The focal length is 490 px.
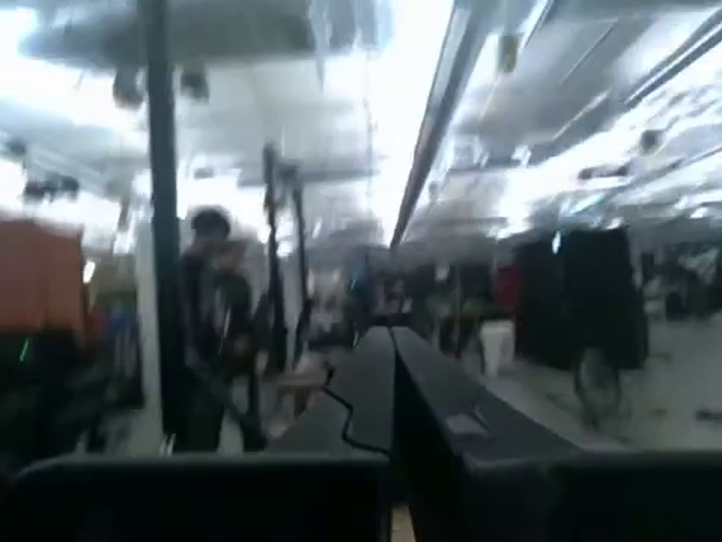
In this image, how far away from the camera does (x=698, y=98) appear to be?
13.614 feet

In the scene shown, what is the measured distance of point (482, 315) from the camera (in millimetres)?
4535

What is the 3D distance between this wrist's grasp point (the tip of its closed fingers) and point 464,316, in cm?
452.3

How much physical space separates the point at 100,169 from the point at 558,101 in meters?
3.89

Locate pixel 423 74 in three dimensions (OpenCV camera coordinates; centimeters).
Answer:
(44.2, -139.7, 343.8)

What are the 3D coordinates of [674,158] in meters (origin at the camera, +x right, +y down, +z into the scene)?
(2.878, -1.030, 4.456)

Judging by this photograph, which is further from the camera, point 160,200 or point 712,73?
point 712,73

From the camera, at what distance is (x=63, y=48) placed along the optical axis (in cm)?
288.4

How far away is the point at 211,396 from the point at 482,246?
406.6 cm

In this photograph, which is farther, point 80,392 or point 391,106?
point 391,106

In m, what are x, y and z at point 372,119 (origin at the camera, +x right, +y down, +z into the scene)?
(0.087, -1.198, 3.831)

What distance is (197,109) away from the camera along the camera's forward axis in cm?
364.7

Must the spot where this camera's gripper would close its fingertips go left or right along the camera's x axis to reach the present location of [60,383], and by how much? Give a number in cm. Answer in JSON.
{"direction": "left", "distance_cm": 150.6}

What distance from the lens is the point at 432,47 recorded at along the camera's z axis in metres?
3.22

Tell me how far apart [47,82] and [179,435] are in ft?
10.89

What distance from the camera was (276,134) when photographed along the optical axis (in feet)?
12.94

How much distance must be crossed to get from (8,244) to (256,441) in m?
2.51

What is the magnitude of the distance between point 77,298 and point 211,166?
1723 mm

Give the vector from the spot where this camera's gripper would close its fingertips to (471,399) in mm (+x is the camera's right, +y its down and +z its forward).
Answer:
(7, 1, -41)

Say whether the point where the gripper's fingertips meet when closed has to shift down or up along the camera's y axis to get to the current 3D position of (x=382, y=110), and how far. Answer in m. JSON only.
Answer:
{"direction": "up", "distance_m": 1.260}

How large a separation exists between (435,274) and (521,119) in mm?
1551

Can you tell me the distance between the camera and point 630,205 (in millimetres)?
4614

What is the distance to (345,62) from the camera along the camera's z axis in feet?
10.71

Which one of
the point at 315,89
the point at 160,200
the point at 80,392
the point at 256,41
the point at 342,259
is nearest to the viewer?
the point at 160,200

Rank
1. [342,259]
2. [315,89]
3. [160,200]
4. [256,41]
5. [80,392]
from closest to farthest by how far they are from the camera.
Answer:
[160,200], [80,392], [256,41], [315,89], [342,259]

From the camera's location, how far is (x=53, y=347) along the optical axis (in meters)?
2.43

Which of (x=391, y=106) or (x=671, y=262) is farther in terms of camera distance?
(x=671, y=262)
